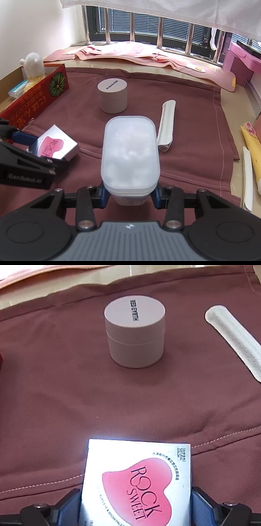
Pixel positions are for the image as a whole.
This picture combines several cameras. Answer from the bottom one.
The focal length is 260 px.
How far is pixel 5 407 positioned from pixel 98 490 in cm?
13.9

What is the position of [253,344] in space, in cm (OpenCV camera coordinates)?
(12.7, -5.7, 24.5)

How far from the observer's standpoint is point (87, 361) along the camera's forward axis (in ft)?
0.828

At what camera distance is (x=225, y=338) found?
26.9cm

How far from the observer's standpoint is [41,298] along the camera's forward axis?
318mm

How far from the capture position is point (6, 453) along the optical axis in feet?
0.631

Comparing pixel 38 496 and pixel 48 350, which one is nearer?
pixel 38 496

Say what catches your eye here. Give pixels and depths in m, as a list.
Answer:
- white quilted pouch (243,345): 0.249 m
- matte pink cylindrical jar (135,335): 0.217 m
- glossy square palette box (137,494): 0.136 m

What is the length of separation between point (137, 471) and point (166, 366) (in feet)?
0.425

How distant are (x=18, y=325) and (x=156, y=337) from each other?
0.606 ft

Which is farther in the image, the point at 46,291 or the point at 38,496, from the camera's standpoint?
the point at 46,291

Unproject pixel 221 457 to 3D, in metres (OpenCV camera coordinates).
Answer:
(0.069, 0.046, 0.182)

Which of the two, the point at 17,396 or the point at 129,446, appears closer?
the point at 129,446

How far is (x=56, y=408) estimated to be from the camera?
218mm

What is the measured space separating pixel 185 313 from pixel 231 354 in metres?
0.084

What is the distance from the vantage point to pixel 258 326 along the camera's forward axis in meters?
0.287

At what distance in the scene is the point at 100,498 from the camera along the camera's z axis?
13.6 centimetres

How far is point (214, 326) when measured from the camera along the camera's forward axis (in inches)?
11.14
